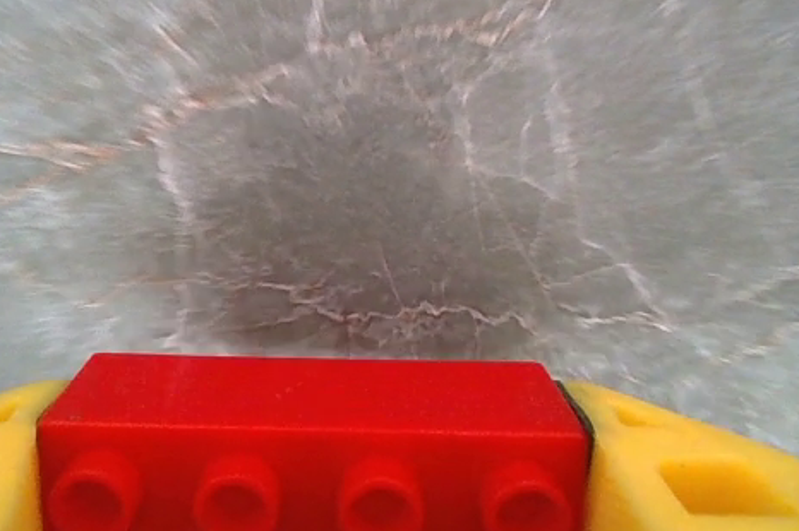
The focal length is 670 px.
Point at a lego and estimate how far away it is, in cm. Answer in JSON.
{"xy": [192, 470], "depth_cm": 7.0}
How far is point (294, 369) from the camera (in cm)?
8.2
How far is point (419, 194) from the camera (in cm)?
12.0
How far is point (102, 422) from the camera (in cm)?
7.1
